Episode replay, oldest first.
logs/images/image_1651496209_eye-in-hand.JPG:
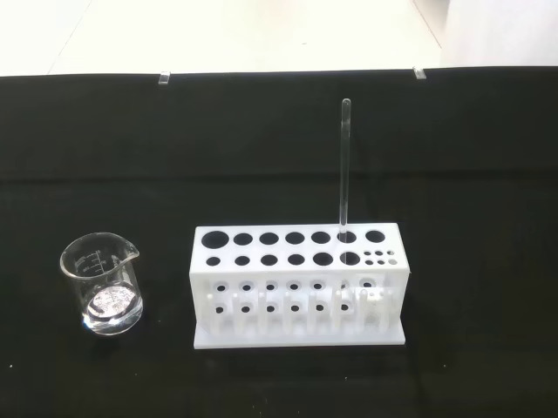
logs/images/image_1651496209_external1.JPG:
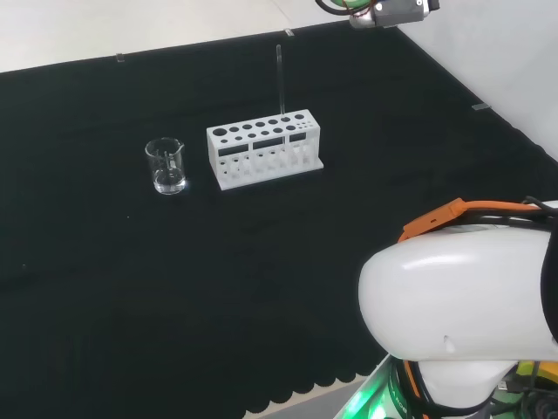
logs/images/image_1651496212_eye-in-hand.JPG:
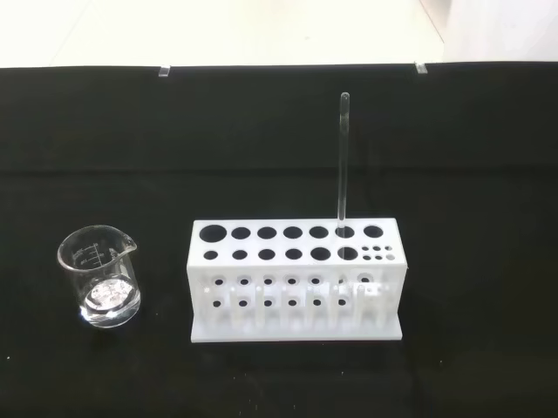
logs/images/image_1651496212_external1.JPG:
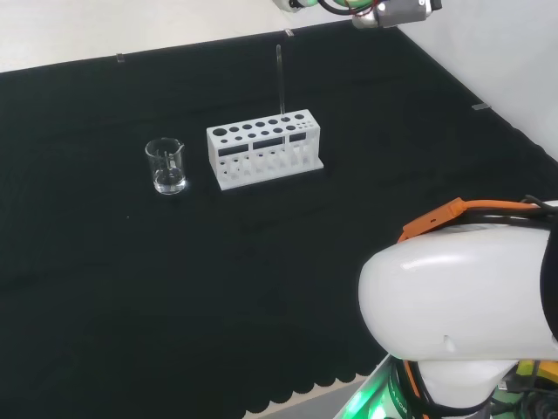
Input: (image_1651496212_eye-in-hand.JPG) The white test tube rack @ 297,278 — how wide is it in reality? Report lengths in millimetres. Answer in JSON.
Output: {"value_mm": 133}
